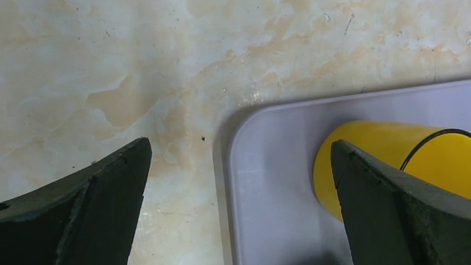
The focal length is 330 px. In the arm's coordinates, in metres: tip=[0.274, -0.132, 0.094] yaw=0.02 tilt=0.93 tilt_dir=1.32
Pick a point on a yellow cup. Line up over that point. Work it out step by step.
Yellow cup: pixel (449, 159)
Spot straight below the gripper: (203, 135)
Error right in the picture: about 0.158 m
Error up in the picture: about -0.016 m
Picture right, in the arm's axes = (cos(yaw), sin(yaw)) = (cos(0.02), sin(0.02)) = (1.000, 0.020)
Picture up, in the arm's axes = (-sin(yaw), cos(yaw)) = (-0.020, 1.000)
Move = error right * picture right + error up * picture up = 0.158 * (1.000, 0.020) + (-0.016) * (-0.020, 1.000) = (0.158, -0.013) m
New position = tip + move = (0.274, -0.132) + (0.158, -0.013) = (0.432, -0.145) m
Length of the move = sqrt(0.158^2 + (-0.013)^2) = 0.159 m
Lined up before moving (within 0.02 m)? 0.159 >= 0.02, so no
